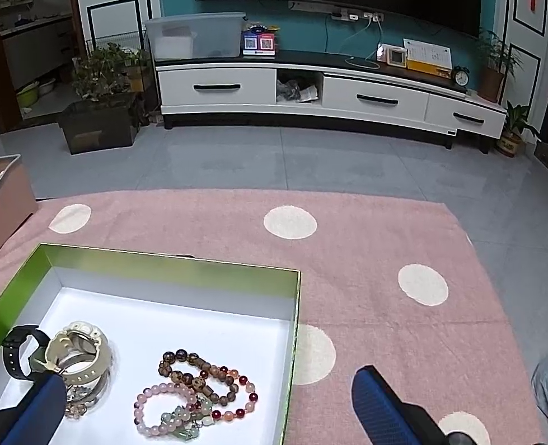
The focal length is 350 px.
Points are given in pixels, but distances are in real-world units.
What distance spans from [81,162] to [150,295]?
152.8cm

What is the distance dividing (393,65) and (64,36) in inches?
128.36

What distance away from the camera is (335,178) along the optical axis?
1.48m

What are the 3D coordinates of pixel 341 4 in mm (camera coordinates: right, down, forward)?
(428, -1226, 1634)

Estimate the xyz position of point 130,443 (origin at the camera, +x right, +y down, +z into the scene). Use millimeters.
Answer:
(-114, 182, 224)

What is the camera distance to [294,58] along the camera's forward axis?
1663 millimetres

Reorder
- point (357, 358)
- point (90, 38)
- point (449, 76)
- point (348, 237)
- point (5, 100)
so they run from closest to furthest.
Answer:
point (357, 358), point (348, 237), point (90, 38), point (449, 76), point (5, 100)

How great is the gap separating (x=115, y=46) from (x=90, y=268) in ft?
5.83

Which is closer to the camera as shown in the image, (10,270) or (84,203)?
(10,270)

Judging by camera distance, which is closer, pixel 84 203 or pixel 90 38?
pixel 84 203

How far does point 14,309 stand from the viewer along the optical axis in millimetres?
265

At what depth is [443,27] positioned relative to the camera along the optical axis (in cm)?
169.2

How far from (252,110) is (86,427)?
1.71 meters

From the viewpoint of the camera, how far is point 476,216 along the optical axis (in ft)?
4.55

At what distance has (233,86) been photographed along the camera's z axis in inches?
65.65

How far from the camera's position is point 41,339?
258mm

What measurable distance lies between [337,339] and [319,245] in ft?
0.46

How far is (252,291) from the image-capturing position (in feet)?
1.05

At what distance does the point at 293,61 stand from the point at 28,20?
3311 millimetres

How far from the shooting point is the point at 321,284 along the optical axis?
1.273 feet

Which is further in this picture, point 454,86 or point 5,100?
point 5,100

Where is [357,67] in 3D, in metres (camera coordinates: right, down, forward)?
(0.463, -0.813, 1.649)

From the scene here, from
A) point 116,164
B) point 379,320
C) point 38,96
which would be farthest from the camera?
point 38,96
